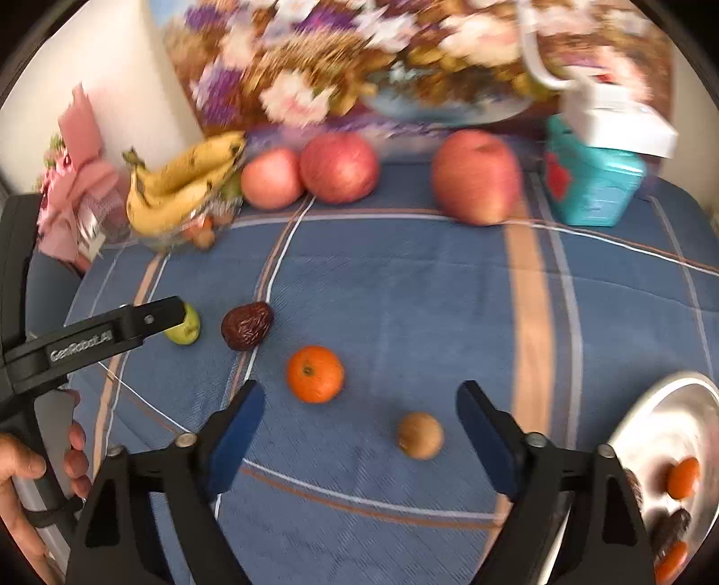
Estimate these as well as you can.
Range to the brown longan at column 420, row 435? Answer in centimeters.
Roughly 13.5 cm.
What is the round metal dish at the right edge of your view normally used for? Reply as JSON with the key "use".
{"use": "holding or serving food"}
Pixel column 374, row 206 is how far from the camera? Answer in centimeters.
Roughly 24.5 cm.
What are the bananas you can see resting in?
The bananas are resting in a clear bowl.
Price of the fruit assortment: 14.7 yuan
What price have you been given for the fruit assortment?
The fruit assortment is priced at 14.7 yuan.
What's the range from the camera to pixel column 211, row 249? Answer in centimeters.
Roughly 28.1 cm.
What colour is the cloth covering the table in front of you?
The cloth is mainly blue, with orange and white stripes.
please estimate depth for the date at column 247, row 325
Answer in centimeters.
Roughly 19.4 cm.
